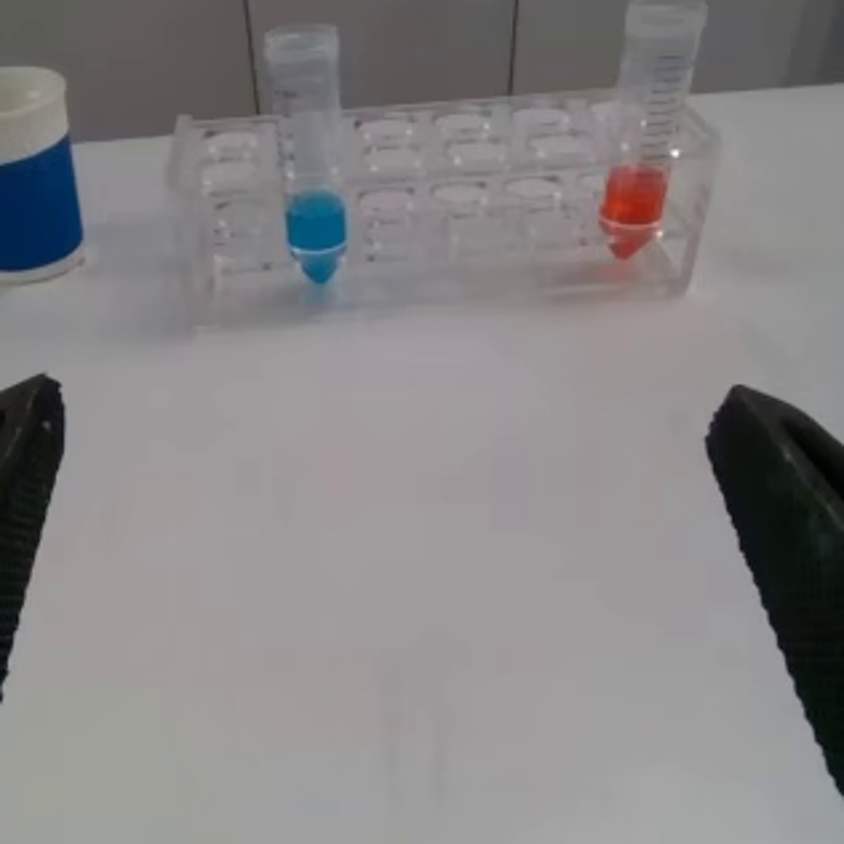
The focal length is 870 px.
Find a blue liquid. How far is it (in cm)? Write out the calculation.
Position in the image: (316, 233)
Opposite edges: (316, 190), (316, 281)
Apparent size = 281 − 190 = 91 px
True size ≈ 4.2 cm
Distance from the camera = focal length × true size / apparent size = 870 × 4.2 / 91 = 40.2 cm
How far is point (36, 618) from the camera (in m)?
0.291
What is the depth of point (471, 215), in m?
0.398
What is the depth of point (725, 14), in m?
1.077
